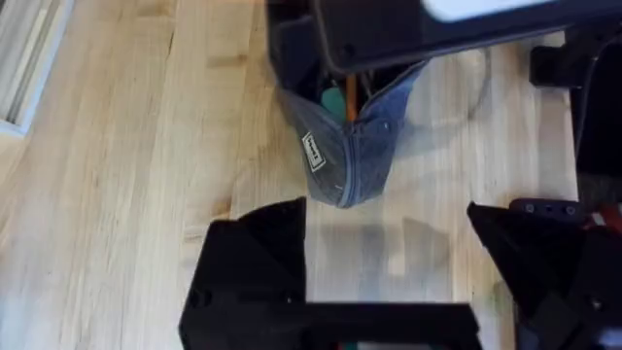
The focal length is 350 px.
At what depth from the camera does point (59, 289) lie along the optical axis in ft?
1.195

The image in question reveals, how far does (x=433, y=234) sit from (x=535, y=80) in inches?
8.15

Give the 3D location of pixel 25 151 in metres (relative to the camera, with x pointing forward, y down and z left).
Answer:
(0.391, -0.030, 0.312)

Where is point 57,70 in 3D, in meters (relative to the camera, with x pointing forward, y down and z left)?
(0.407, -0.124, 0.288)

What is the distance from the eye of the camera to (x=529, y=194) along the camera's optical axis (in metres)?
0.368

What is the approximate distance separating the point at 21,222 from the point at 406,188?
1.349ft

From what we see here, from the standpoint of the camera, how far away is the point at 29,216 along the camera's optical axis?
37.9 cm

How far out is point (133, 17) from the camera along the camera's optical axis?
0.418 meters

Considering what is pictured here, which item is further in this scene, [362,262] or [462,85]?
[462,85]

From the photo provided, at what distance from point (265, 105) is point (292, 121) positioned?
35 millimetres

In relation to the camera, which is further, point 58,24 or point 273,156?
point 58,24

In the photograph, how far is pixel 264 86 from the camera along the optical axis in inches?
15.65

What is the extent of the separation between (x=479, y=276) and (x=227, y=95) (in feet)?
1.069

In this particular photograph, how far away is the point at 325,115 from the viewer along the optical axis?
30.4 centimetres

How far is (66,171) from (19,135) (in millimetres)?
69

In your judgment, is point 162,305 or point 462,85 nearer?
point 162,305

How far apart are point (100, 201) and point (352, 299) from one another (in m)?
0.283

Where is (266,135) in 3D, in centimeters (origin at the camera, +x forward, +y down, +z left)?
(38.6, -4.7, 4.5)

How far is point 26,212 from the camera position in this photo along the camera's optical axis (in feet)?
1.245

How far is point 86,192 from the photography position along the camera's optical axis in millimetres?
380

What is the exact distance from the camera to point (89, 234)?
37.2cm
